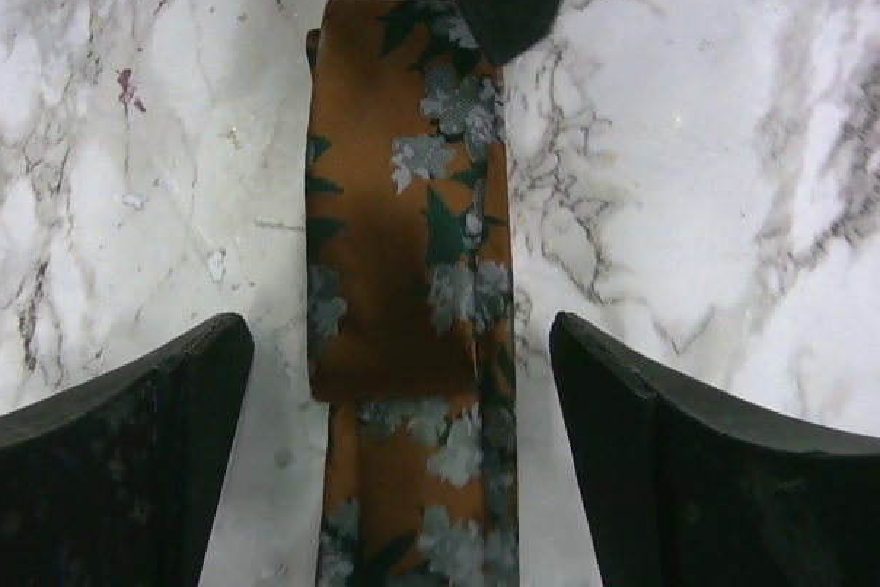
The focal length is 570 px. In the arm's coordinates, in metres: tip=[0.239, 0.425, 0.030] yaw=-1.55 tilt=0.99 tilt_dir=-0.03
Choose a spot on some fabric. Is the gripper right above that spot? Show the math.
Fabric: at (408, 238)
Going straight down, the gripper lands at: (395, 327)
Gap right in the picture ≈ 0.001 m
Gap up in the picture ≈ 0.019 m
Picture right, in the arm's axes = (cos(yaw), sin(yaw)) = (cos(-1.55), sin(-1.55)) = (0.021, -1.000)
Picture up, in the arm's axes = (-sin(yaw), cos(yaw)) = (1.000, 0.021)
Move = gap right × picture right + gap up × picture up = 0.001 × (0.021, -1.000) + 0.019 × (1.000, 0.021) = (0.019, -0.001) m
Goal = tip + move = (0.239, 0.425) + (0.019, -0.001) = (0.258, 0.424) m
Distance to move = √(0.019² + (-0.001)²) = 0.019 m
Lined up (within 0.02 m)? 0.019 < 0.02, so yes
